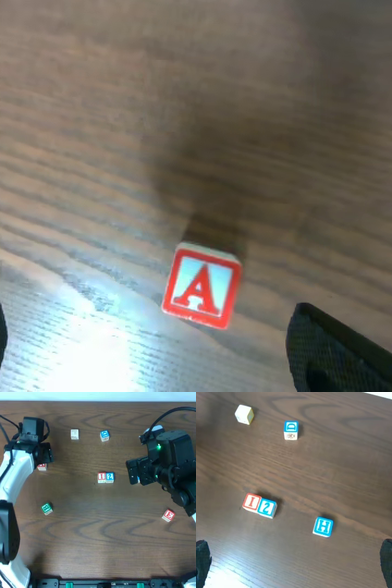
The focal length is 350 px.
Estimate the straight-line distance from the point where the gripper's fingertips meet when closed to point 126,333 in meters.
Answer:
0.10

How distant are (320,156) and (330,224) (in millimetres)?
35

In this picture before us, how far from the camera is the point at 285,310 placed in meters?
0.19

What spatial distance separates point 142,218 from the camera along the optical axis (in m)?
0.19

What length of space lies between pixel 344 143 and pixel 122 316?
0.477ft

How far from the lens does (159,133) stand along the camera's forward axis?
189mm

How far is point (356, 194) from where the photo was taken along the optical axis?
190 mm

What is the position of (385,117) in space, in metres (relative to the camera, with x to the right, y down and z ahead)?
(0.093, -0.040, 0.191)

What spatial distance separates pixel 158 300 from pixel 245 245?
54 mm

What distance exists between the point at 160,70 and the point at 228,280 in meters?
0.12

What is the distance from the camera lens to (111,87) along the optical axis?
0.623ft

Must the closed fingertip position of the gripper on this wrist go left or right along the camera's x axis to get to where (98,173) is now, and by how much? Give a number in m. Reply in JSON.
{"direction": "left", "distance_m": 0.038}

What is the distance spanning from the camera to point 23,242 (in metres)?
0.19

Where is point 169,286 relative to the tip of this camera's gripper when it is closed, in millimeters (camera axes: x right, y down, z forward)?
(3, 6, 62)

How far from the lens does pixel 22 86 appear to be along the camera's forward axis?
0.19 meters

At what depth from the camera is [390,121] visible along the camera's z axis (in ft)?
0.63

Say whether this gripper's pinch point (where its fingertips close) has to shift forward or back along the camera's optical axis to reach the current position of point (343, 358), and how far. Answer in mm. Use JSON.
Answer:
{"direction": "back", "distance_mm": 19}

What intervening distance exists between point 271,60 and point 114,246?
12.8 centimetres

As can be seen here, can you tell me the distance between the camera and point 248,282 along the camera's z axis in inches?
7.36

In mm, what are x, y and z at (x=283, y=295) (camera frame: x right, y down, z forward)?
(43, 50, 187)

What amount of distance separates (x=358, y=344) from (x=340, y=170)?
0.422ft

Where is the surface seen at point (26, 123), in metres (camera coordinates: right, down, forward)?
(-0.096, -0.041, 0.188)
